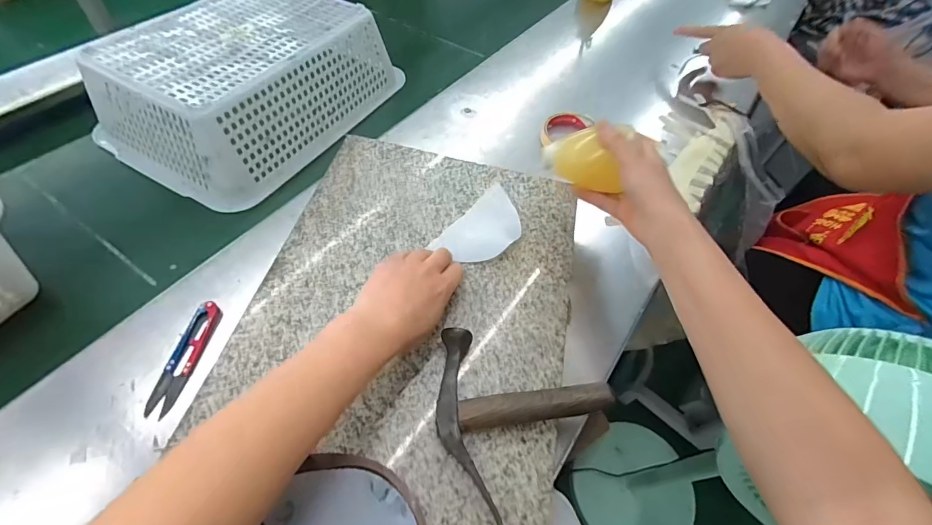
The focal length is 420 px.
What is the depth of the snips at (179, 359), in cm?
37.6
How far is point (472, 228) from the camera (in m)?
0.47
